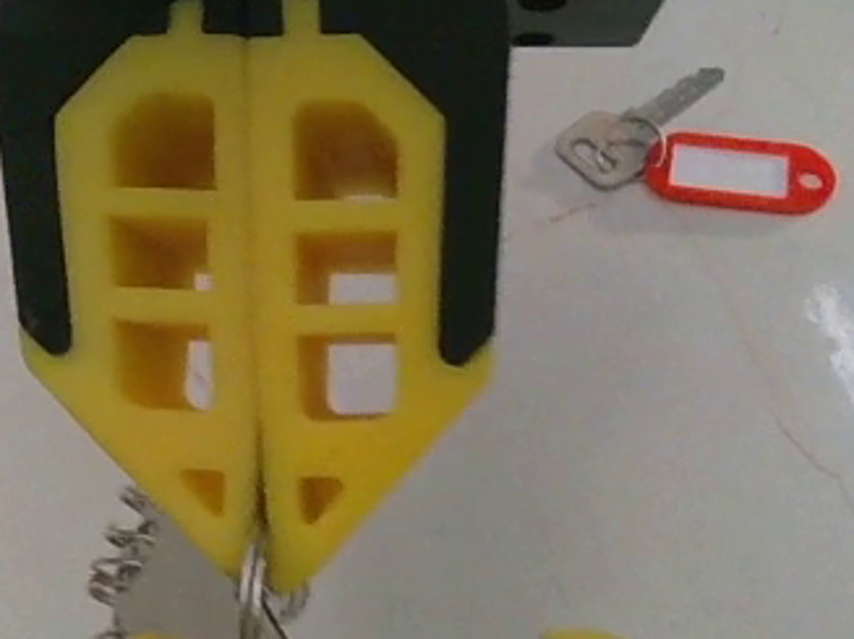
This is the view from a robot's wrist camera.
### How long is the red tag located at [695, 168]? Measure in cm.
~4.8 centimetres

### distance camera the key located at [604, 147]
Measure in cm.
~28.6 centimetres

